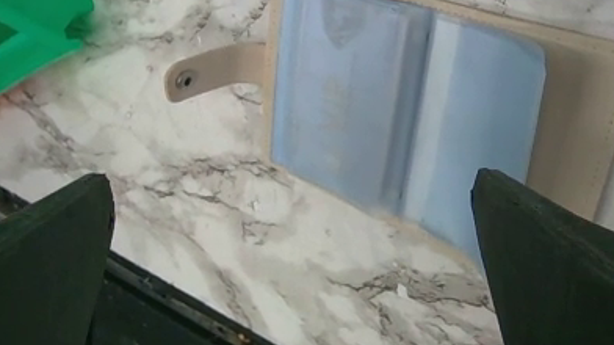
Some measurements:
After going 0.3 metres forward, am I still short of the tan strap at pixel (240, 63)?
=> no
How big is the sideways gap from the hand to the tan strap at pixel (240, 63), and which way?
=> left 3.0 centimetres
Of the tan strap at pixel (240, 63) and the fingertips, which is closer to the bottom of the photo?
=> the fingertips
